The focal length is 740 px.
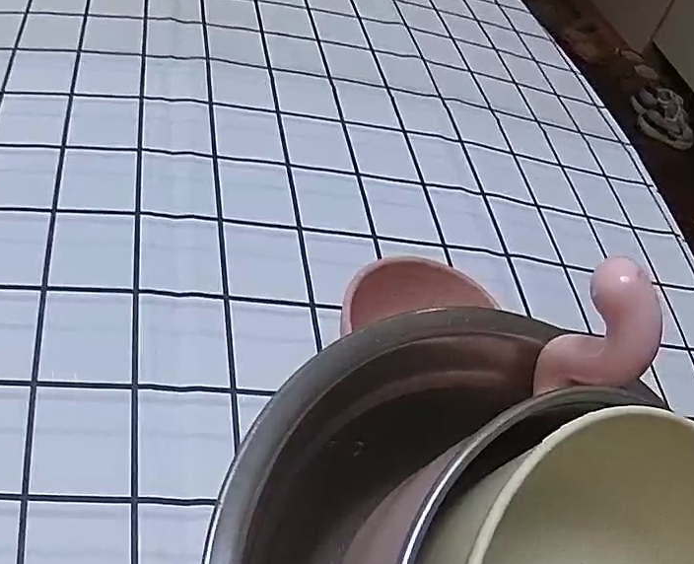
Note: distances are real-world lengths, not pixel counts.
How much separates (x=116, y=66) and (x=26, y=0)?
10.1 cm

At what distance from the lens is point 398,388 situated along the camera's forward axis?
185mm

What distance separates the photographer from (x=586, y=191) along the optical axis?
18.25 inches

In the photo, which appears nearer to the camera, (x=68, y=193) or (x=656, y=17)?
(x=68, y=193)

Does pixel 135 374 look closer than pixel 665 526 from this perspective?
No

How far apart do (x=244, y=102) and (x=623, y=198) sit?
25.6 cm

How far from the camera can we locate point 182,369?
0.28 meters

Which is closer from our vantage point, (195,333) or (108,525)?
(108,525)

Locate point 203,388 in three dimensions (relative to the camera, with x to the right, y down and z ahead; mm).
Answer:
(-54, 40, 274)

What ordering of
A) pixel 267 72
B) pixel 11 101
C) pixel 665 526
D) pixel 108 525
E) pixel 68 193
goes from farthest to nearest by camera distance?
pixel 267 72
pixel 11 101
pixel 68 193
pixel 108 525
pixel 665 526

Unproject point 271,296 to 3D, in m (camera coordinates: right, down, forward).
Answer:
(-0.032, 0.006, 0.316)

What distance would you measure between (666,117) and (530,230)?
2.15 meters

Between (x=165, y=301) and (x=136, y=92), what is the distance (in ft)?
0.49

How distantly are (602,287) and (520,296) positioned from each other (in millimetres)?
192

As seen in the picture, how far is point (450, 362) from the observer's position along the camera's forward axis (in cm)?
19.4

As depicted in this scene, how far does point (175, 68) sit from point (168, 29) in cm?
4.8

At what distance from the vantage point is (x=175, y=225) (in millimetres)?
326

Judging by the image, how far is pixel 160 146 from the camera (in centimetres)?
35.9

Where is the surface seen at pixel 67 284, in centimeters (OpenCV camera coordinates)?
(-11.3, -0.1, 28.7)

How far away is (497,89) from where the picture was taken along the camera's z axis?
512mm

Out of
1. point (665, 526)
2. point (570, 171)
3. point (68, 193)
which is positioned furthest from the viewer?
point (570, 171)

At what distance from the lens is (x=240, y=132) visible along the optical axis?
0.39 m

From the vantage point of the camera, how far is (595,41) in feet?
8.44
